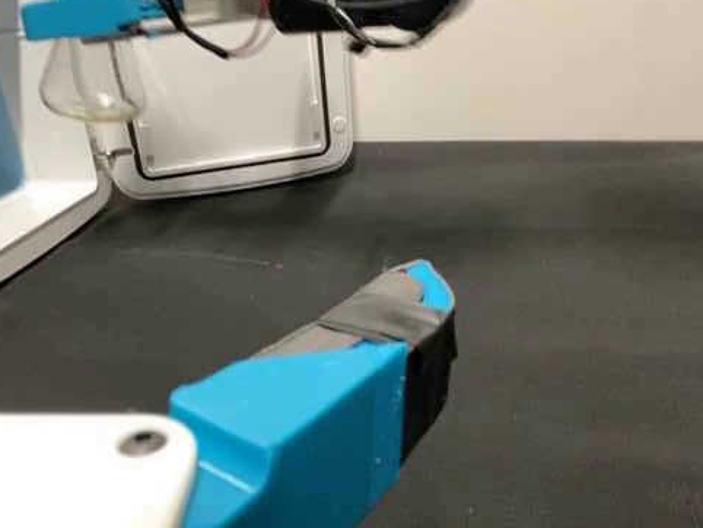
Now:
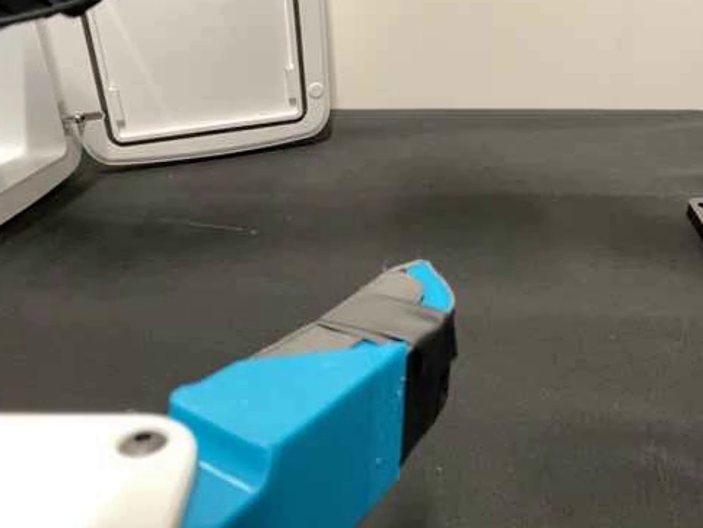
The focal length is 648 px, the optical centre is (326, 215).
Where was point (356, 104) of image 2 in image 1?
[379, 137]
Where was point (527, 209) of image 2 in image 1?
[550, 242]
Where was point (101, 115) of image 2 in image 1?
[131, 151]
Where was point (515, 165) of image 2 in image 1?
[538, 197]
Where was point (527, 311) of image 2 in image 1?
[551, 346]
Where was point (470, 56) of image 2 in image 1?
[491, 89]
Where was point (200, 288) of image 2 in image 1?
[226, 321]
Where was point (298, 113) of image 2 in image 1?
[321, 146]
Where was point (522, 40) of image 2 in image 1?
[543, 72]
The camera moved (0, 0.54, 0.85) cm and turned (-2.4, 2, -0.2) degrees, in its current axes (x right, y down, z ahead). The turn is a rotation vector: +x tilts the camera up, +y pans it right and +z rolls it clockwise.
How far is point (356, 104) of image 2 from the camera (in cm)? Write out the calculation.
Same point in image 1: (379, 137)
Lens distortion: small
Without the rotation = (379, 137) rotated by (2.4, -2, 0.2) degrees = (357, 110)
Parallax in y = 110 − 104 = 6 px, too small to triangulate
Estimated depth ≈ 83.1 cm
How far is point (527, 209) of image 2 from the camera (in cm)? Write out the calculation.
Same point in image 1: (550, 242)
Lens distortion: small
Without the rotation = (550, 242) rotated by (2.4, -2, 0.2) degrees = (525, 215)
Parallax in y = 215 − 209 = 6 px, too small to triangulate
Estimated depth ≈ 53.4 cm
